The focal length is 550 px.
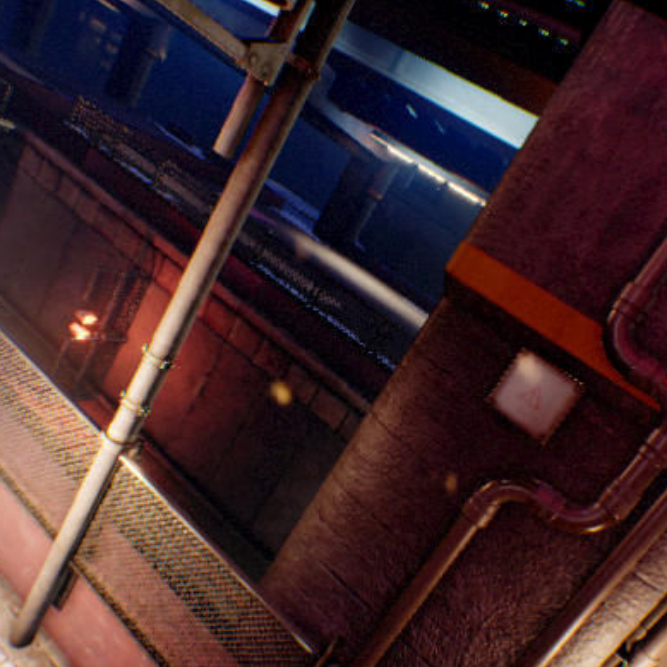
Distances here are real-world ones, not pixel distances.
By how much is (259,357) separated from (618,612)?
1392cm

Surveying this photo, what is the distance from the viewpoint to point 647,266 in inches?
154

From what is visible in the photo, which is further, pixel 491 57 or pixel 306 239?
pixel 306 239

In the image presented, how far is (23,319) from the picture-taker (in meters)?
22.7

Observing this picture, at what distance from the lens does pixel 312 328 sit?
1658cm

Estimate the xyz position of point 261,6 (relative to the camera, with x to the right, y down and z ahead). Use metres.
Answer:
(-2.08, -10.00, 18.31)

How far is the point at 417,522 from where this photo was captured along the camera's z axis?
5.05m

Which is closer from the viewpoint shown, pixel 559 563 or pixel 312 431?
pixel 559 563

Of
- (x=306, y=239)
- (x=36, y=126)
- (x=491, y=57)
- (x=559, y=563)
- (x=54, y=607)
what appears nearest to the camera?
(x=559, y=563)

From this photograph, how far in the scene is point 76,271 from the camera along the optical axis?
21.5 meters

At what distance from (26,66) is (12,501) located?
41231mm

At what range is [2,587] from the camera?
18.0 feet

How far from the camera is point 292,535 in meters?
5.86

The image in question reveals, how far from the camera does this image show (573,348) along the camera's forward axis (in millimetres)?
4374

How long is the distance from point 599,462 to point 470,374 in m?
1.31

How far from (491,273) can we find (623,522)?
2359 millimetres

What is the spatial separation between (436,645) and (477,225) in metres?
3.95

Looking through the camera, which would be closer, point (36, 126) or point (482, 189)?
point (36, 126)

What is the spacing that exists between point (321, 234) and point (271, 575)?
36954mm

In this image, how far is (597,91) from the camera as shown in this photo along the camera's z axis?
4415 mm

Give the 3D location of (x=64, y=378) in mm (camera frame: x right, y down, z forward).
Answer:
(-8800, 1604, 19160)

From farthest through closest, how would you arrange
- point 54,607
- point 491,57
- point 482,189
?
point 482,189, point 491,57, point 54,607

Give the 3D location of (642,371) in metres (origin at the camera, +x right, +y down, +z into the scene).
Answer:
(2.31, 0.29, 3.87)
